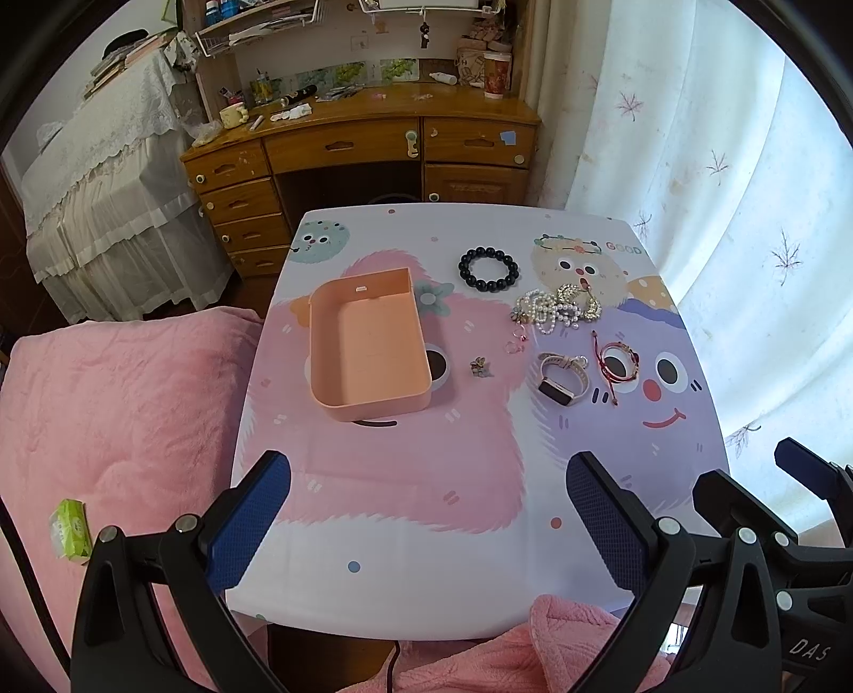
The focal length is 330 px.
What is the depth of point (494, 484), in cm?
32.6
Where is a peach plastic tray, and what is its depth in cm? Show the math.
Location: (368, 344)
Endpoints: (309, 356), (422, 337)
Size in pixels = sqrt((422 - 309)^2 + (356 - 337)^2) = 115 px
True size ≈ 14.0 cm
Depth = focal length * true size / size in pixels = 330 * 14.0 / 115 = 40.2 cm
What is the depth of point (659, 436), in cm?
34.0
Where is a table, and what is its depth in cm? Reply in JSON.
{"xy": [427, 576], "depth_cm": 27.8}
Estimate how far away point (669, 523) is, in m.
0.06
